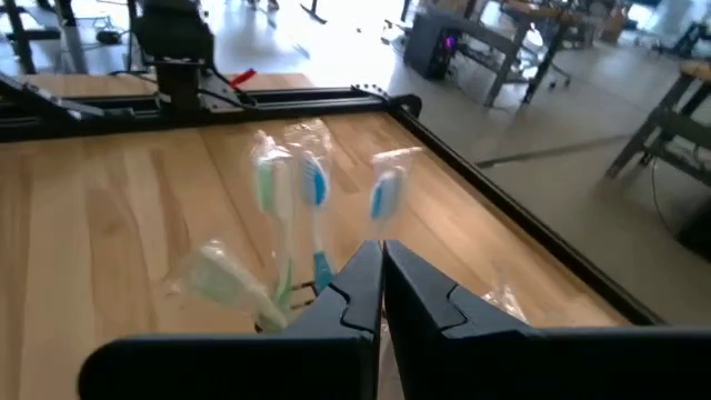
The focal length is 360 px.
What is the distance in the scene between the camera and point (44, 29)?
2.147 metres

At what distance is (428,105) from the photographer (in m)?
2.842

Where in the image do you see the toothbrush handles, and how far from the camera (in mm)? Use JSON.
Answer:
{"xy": [320, 267], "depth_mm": 229}

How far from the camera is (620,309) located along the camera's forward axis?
1.363 feet

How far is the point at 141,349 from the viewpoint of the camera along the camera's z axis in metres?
0.034

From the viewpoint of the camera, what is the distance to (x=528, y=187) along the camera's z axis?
2240mm

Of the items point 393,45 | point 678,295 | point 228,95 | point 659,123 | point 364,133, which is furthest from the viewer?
point 393,45

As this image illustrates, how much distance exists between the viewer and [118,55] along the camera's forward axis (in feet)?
7.109

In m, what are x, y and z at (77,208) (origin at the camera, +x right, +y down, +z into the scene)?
(-0.281, 0.012, 0.365)

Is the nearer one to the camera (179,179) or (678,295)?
(179,179)

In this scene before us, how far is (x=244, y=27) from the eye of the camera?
3242 mm

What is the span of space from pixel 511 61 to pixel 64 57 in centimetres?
310.9

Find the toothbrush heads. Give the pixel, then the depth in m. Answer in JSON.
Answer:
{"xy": [281, 185], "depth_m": 0.175}

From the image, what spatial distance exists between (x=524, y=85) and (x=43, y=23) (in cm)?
379.3

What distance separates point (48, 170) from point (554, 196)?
7.984ft

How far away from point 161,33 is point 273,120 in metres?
0.193

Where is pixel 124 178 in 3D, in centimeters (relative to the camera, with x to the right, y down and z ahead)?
(-26.1, -2.0, 41.2)

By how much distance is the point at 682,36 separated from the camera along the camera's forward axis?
3.879 metres

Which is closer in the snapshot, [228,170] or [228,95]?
[228,170]
